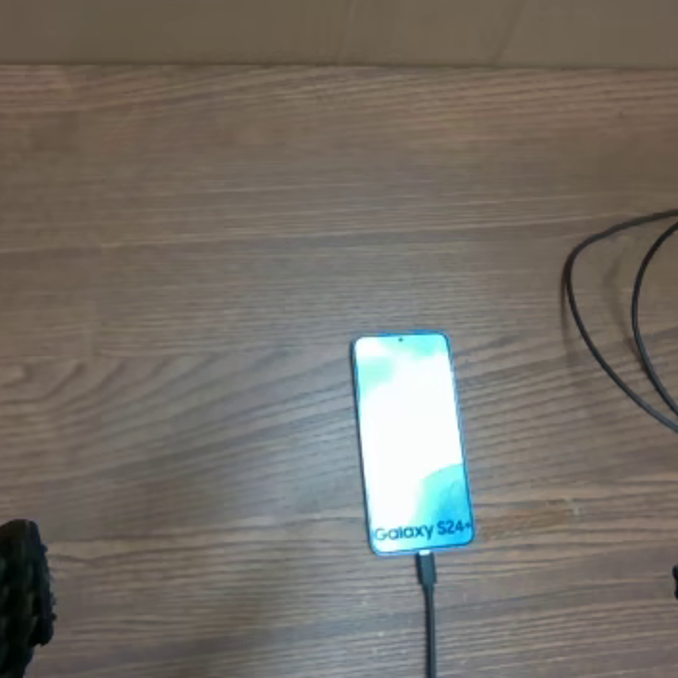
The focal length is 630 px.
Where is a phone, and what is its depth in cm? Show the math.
Location: (412, 451)
Edges: (401, 334), (423, 547)
Apparent size = sqrt((423 - 401)**2 + (547 - 334)**2) = 214 px
Actual size ~ 15.5 cm
Distance from the camera = focal length * actual size / apparent size = 630 * 15.5 / 214 = 45.6 cm
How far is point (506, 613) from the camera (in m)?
0.44
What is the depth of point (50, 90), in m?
0.50
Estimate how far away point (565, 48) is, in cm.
56.2
